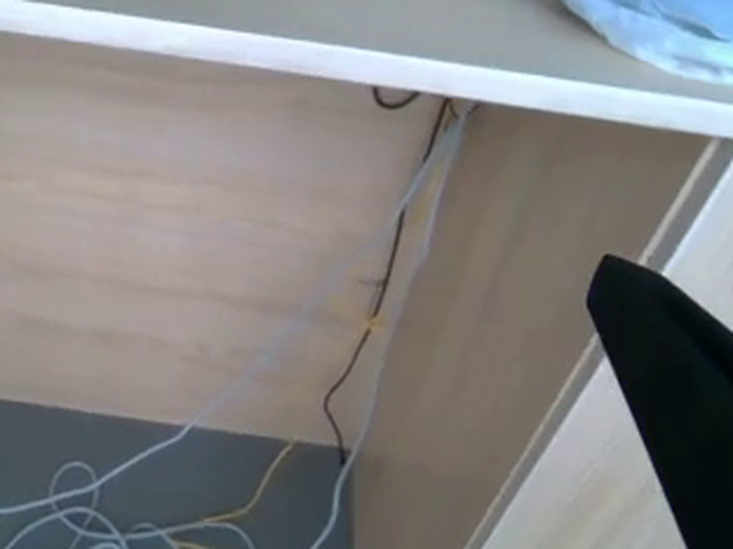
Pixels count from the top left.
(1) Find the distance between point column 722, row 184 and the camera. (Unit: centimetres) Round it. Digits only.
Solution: 45
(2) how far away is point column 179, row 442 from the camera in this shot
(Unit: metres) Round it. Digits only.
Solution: 1.28
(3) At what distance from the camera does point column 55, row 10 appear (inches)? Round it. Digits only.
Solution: 14
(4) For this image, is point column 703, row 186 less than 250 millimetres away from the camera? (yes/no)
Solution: no
